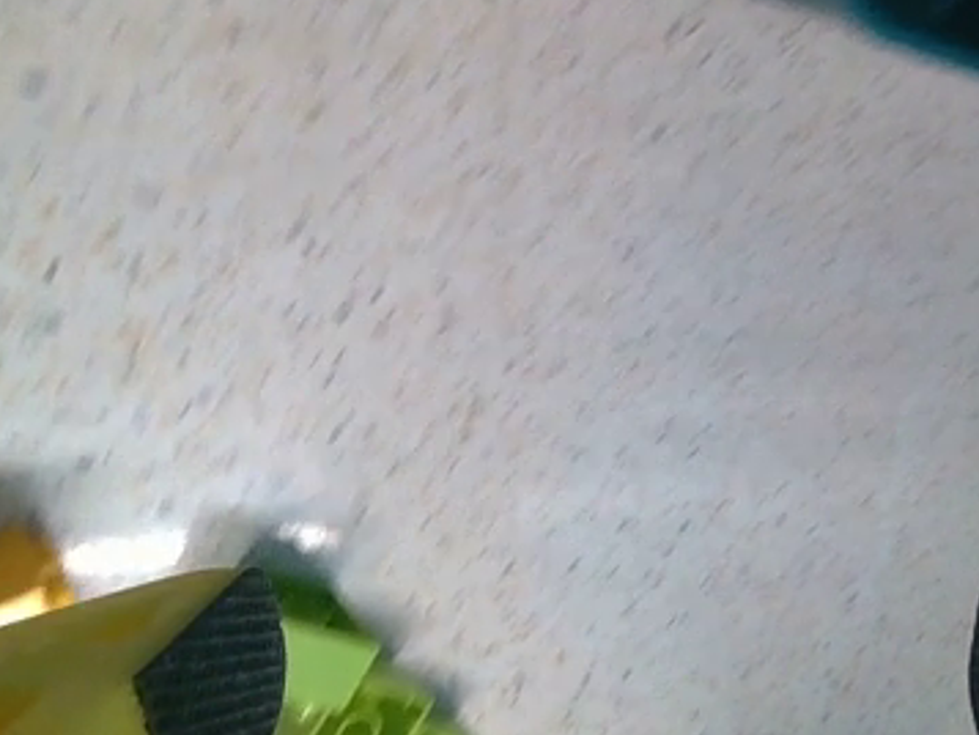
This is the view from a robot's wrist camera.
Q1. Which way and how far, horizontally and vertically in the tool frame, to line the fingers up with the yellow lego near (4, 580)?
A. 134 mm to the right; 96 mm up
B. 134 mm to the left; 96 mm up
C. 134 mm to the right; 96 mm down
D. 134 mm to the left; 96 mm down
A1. D.

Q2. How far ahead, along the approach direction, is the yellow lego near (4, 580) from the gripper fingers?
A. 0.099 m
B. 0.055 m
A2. A.

